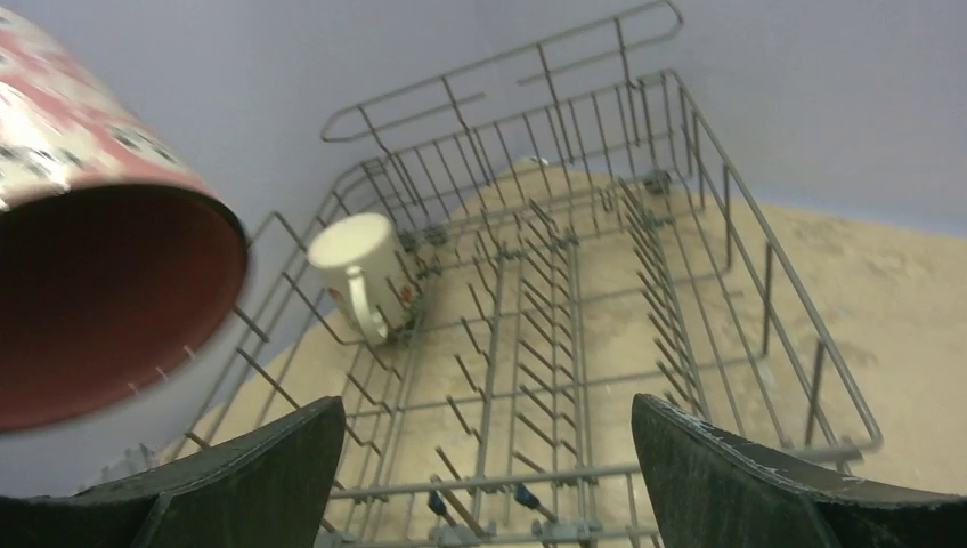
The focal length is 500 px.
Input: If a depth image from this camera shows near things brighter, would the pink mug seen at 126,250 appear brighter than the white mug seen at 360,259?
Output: yes
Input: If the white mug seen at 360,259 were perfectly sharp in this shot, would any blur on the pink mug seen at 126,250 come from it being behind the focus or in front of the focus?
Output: in front of the focus
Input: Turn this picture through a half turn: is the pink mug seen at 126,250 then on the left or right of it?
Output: right
